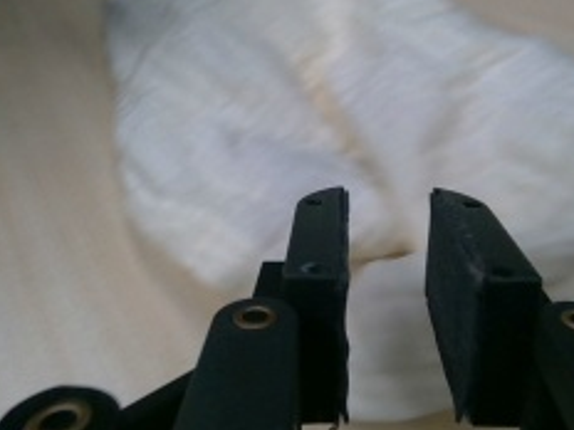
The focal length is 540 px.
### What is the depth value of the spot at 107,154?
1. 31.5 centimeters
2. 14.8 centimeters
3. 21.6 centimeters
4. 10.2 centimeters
3

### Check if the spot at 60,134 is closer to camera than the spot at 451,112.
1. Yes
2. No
2

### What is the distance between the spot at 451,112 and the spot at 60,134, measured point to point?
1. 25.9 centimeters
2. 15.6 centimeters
2

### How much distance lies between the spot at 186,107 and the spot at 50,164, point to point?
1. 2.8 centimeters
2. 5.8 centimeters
2

